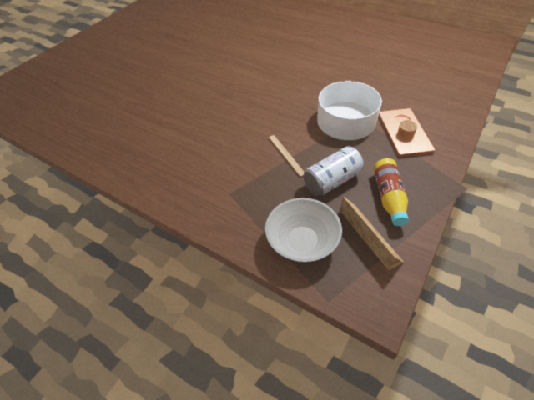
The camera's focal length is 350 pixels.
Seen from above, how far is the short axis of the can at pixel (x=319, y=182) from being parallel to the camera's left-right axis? About 59 degrees
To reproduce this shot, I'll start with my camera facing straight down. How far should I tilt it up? About 38 degrees
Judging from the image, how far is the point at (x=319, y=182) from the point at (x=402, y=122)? About 12 inches
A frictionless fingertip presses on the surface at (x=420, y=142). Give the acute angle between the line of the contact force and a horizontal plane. About 90 degrees
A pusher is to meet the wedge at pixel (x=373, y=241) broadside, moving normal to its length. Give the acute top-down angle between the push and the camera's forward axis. About 63 degrees
